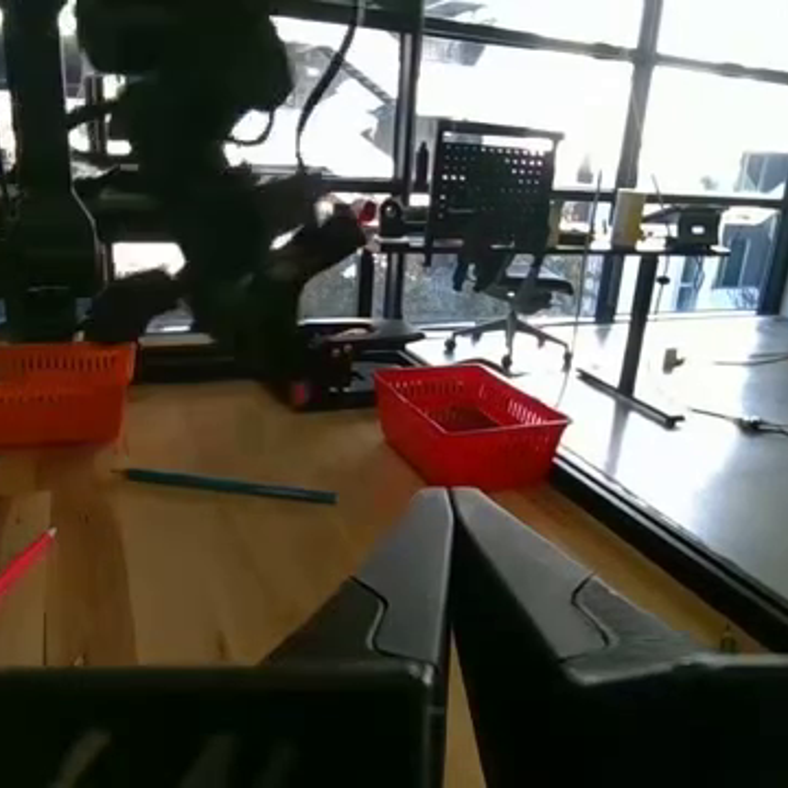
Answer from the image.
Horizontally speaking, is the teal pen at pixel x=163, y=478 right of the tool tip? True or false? false
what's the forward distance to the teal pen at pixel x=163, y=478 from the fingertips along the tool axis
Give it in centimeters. 36.8 cm
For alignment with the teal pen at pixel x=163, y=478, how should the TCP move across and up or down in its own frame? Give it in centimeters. 17.5 cm left / 18.3 cm down
